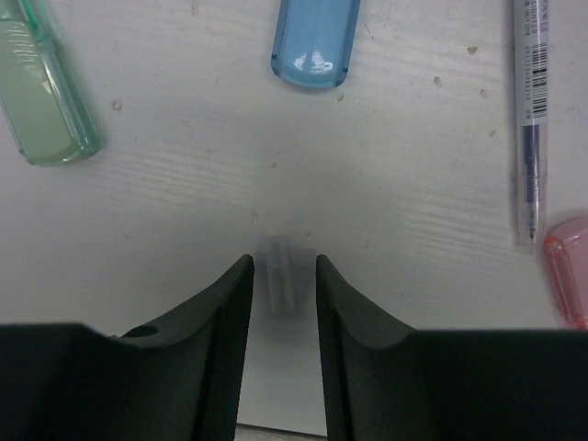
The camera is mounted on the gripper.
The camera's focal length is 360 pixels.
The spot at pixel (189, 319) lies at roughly 8.5 centimeters from the camera.
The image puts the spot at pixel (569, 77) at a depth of 13.0 centimeters.
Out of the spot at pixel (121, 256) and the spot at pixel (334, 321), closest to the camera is the spot at pixel (334, 321).
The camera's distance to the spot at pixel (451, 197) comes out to 14.4 centimeters.
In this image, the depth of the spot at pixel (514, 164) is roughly 13.9 centimeters.
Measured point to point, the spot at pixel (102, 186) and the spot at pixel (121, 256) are 3.1 centimeters apart.
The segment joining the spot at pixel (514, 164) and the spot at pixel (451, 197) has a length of 2.6 centimeters.
